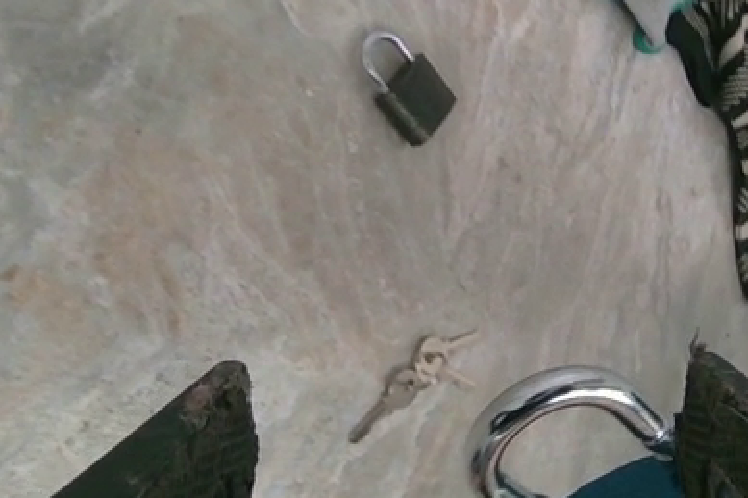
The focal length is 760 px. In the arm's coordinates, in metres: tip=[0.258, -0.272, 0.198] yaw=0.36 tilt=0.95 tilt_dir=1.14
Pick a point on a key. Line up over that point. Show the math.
Key: at (410, 373)
Where the gripper would land: (28, 307)
Gap right in the picture ~ 0.151 m
Gap up in the picture ~ -0.036 m
Picture right, in the arm's axes = (cos(yaw), sin(yaw)) = (cos(0.36), sin(0.36)) = (0.936, 0.352)
Picture up, in the arm's axes = (-sin(yaw), cos(yaw)) = (-0.352, 0.936)
Move = gap right * picture right + gap up * picture up = 0.151 * (0.936, 0.352) + (-0.036) * (-0.352, 0.936) = (0.154, 0.019) m
Target = tip + move = (0.258, -0.272) + (0.154, 0.019) = (0.412, -0.253) m
Length of the move = sqrt(0.154**2 + 0.019**2) = 0.155 m
Lined up before moving (within 0.02 m)? 0.155 >= 0.02, so no
